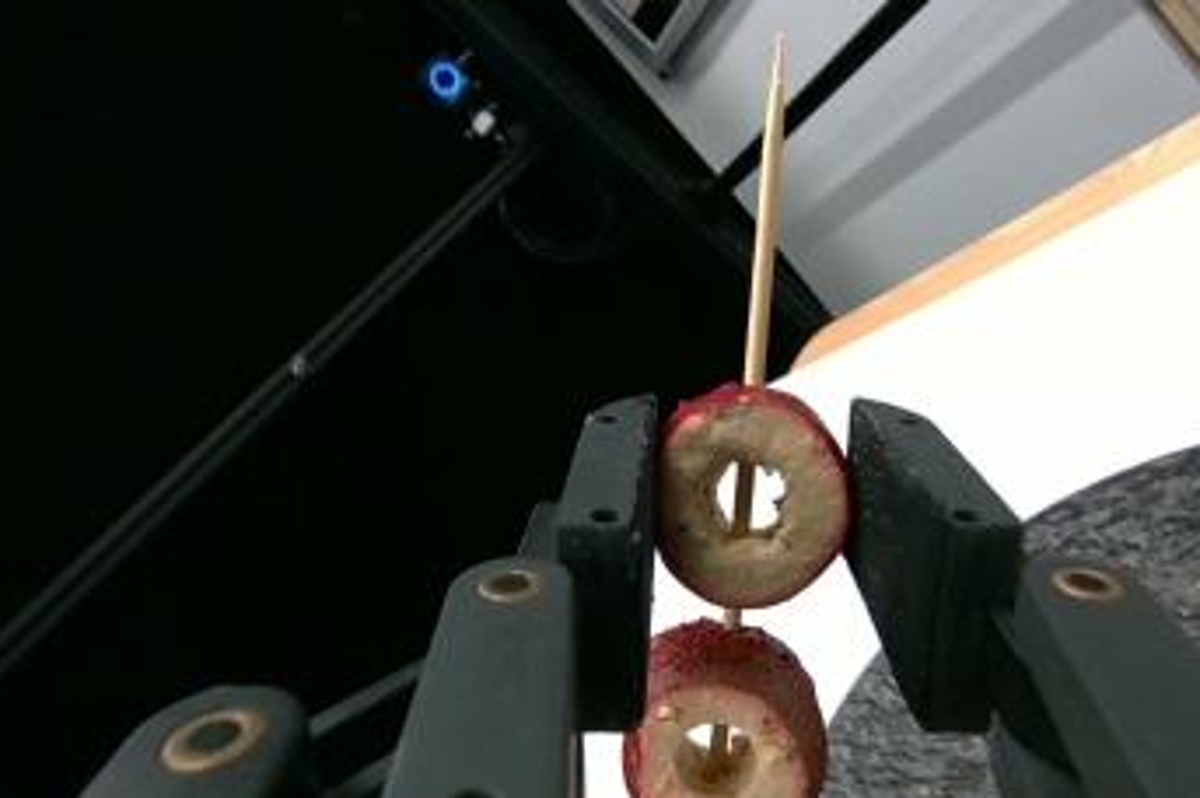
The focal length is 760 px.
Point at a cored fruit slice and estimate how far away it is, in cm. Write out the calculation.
Location: (746, 425)
Edges: (753, 386), (753, 607)
Size in the image = 607 - 386 = 221 px
True size ~ 3.0 cm
Depth = focal length * true size / size in the image = 760 * 3.0 / 221 = 10.3 cm
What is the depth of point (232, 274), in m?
1.165
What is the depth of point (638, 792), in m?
0.109
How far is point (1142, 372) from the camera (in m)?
0.259
